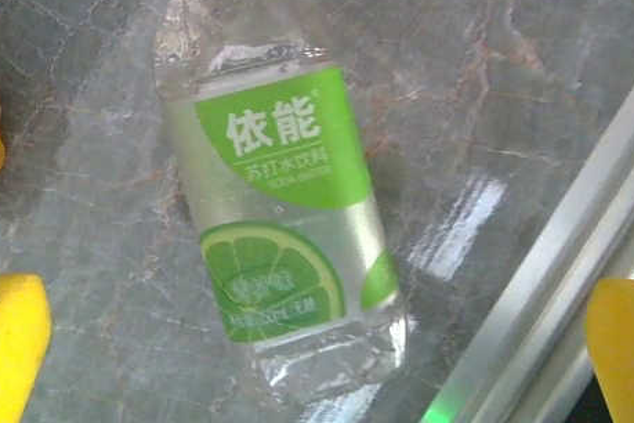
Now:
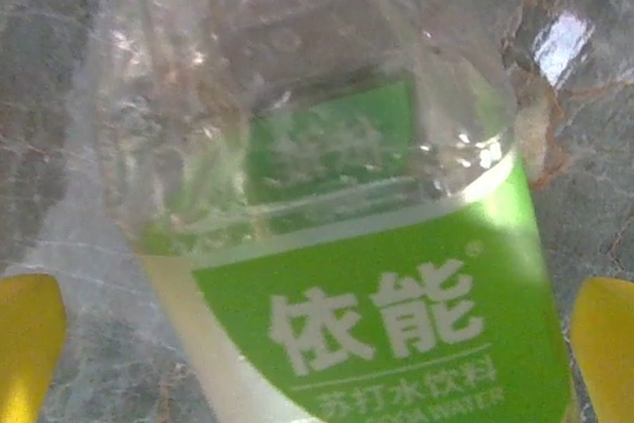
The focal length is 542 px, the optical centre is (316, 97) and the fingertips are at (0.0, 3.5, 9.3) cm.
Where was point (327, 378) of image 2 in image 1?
[250, 157]
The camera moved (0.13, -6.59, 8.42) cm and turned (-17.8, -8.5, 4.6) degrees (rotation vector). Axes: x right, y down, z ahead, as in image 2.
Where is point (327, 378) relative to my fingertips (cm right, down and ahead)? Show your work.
Match in image 1: (250, 157)
Lens distortion: small
Without the rotation = (250, 157) rotated by (17.8, 8.5, -4.6) degrees = (329, -11)
Disparity in y = -11 - 378 = -389 px
Pixels from centre = -11 - 97 = -108 px
Depth = (focal length * move down - pixels from centre * move ahead) / disparity = (542 * (-6.59) - (-108) * 8.42) / (-389) = (-3571.78 - (-909.36)) / (-389) = -2662.42 / (-389) = 6.8 cm
Right of the camera = (x - centre x) * depth / focal length = (327 - 316) * 6.8 / 542 = 0.1 cm
Down from the camera = (y - centre y) * depth / focal length = (378 - 97) * 6.8 / 542 = 3.5 cm
From the fingertips = (right, down, depth) - fingertips = (0.1, 3.5, 6.8) - (0.0, 3.5, 9.3) = (0.1, 0.0, -2.5) cm
Between the fingers? maybe
